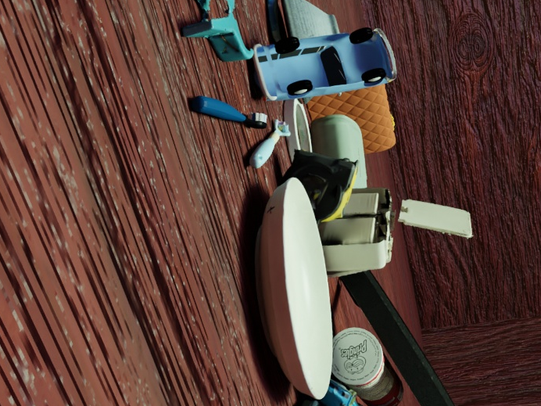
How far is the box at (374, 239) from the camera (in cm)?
76.3
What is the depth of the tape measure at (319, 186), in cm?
71.0
